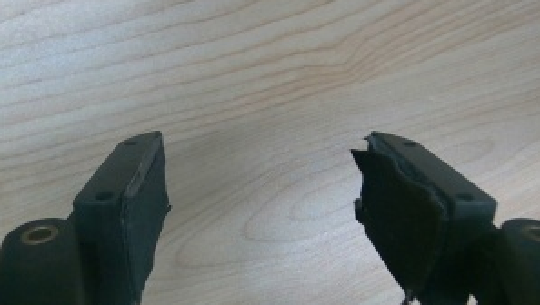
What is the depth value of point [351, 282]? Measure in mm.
About 173 millimeters.
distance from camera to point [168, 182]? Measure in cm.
I'd estimate 15.9 centimeters.
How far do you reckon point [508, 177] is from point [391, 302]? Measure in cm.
About 8.3 centimeters, straight-line.
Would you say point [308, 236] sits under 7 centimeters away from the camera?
No.
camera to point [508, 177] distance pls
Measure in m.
I'd say 0.196 meters.
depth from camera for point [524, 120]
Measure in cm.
Roughly 20.1 centimeters from the viewpoint.
